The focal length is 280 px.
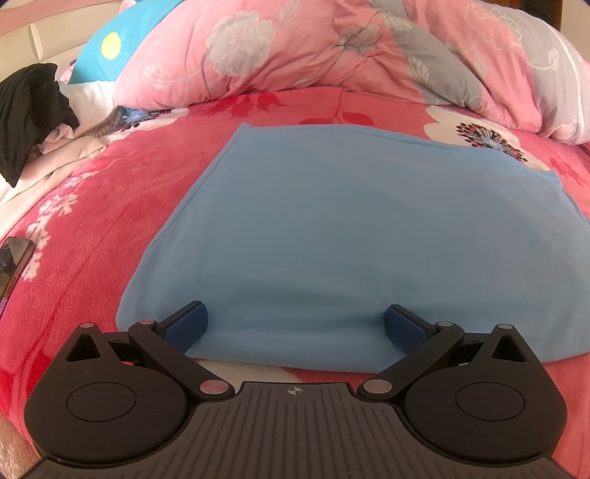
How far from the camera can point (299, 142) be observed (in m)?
0.275

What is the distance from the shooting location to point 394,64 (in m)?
0.369

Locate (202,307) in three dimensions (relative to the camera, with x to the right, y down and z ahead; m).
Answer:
(-0.045, 0.032, 0.126)

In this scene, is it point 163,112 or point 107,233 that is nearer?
point 107,233

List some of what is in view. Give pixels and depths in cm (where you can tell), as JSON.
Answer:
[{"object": "phone", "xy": [13, 262]}, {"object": "light blue garment", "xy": [350, 228], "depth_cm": 18.3}, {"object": "pink floral blanket", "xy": [111, 206], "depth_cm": 20.9}]

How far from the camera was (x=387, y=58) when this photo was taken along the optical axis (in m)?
0.369

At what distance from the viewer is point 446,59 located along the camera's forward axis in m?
0.331

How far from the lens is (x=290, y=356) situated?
0.405 ft

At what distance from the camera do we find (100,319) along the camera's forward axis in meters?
0.135

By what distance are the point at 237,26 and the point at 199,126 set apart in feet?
0.508

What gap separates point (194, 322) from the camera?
4.49 inches

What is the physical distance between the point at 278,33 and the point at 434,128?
0.863 feet

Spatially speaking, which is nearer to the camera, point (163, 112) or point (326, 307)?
point (326, 307)

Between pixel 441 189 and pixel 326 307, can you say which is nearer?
pixel 326 307

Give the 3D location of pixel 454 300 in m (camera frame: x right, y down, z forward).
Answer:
(0.094, 0.035, 0.141)

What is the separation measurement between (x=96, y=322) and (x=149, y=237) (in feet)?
0.249

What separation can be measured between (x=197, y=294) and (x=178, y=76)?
0.334 m

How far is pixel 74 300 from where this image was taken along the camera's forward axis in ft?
0.462
